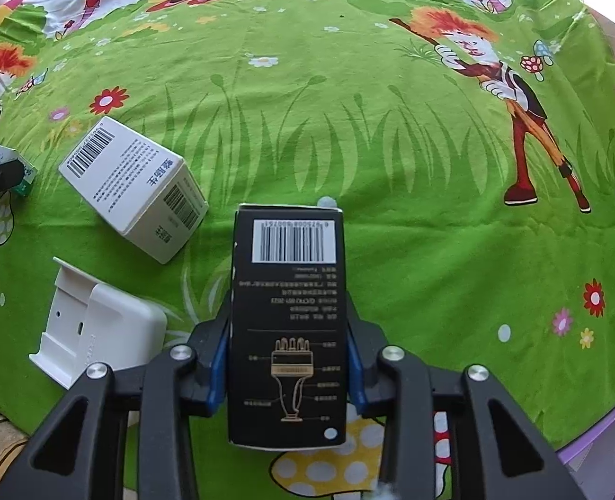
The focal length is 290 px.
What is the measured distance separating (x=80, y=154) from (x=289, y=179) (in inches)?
4.28

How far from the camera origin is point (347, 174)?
14.7cm

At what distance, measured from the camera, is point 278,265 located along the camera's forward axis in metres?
0.093

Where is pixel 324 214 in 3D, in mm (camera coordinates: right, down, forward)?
(6, -12, 99)

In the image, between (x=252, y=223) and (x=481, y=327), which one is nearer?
(x=252, y=223)

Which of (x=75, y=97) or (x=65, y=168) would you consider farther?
(x=75, y=97)

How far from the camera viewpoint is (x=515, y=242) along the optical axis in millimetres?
141

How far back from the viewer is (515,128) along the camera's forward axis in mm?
169

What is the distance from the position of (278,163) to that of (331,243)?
0.072 m

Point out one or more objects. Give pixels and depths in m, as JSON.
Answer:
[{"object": "white plastic holder", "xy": [94, 330], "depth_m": 0.097}, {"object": "white barcode box", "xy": [132, 188], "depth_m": 0.097}, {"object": "tall black box", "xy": [289, 306], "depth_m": 0.090}]

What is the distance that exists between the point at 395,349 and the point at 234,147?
12.9 centimetres

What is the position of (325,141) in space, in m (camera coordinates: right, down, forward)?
(0.011, -0.060, 0.154)

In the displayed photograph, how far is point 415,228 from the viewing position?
14.1 centimetres

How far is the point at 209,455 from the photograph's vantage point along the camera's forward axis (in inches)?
4.20

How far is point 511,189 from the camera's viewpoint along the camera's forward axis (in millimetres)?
151

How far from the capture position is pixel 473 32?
0.701 ft

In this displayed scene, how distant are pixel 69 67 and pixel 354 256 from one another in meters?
0.336

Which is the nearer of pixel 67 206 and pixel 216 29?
pixel 67 206
